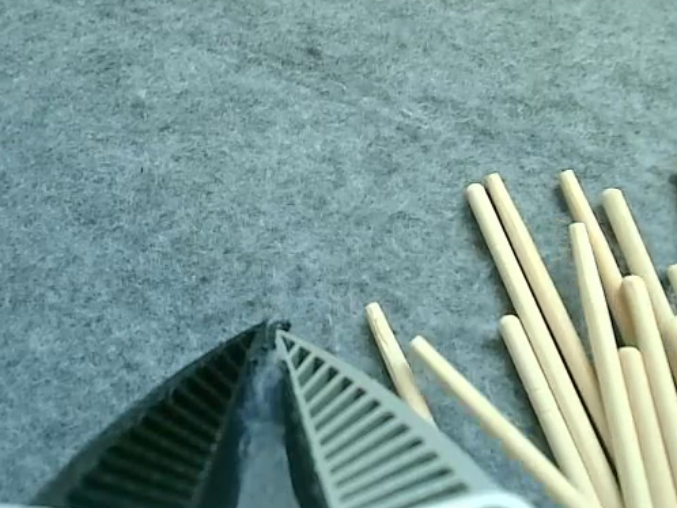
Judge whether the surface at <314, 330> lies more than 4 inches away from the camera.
yes
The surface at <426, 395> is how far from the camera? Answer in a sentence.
In camera coordinates, the surface at <426, 395> has a depth of 6.4 inches.
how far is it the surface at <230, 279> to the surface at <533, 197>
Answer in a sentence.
The segment joining the surface at <230, 279> and the surface at <533, 197> has a length of 3.6 inches.
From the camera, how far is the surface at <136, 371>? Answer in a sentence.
Seen from the camera, the surface at <136, 371> lies at a depth of 6.6 inches.
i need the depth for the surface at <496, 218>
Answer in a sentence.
The scene depth at the surface at <496, 218> is 7.1 inches.
